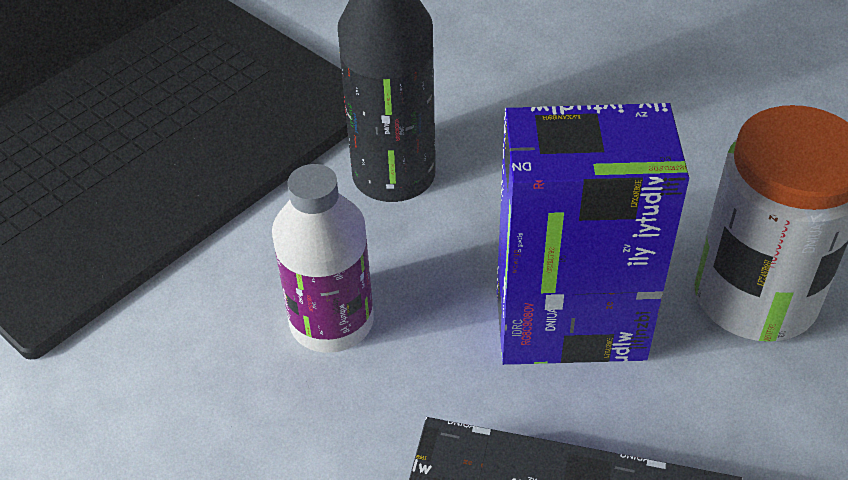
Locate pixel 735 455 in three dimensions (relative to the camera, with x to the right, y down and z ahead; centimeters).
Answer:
(19.6, 13.5, 68.2)

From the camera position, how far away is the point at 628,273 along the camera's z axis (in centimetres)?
66.0

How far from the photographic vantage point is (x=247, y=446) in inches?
27.29

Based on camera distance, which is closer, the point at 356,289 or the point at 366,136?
the point at 356,289

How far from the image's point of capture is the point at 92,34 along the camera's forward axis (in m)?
0.935

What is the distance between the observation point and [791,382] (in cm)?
71.7

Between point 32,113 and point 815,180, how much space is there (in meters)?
0.610

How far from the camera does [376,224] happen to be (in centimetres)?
81.8

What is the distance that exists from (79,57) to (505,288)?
46.9 centimetres

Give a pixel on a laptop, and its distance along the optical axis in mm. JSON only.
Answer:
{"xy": [138, 144], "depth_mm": 863}

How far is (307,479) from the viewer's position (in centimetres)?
67.7

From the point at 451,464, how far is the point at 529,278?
121 mm

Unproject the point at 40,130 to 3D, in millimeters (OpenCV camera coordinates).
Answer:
(-310, -88, 876)

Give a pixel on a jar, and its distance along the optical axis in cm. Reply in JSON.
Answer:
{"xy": [776, 224], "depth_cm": 65.1}

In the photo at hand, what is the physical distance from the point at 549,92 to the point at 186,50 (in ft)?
1.035

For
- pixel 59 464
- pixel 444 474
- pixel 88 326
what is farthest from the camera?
pixel 88 326

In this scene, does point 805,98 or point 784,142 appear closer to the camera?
point 784,142

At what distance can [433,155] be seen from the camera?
32.63 inches

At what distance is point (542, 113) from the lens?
2.084 feet
